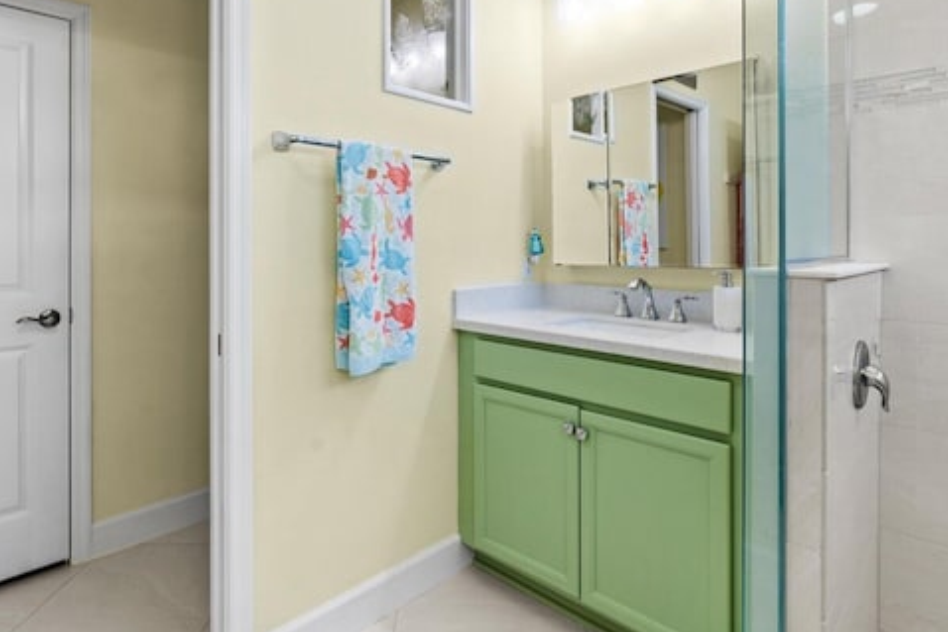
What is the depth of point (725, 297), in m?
1.86
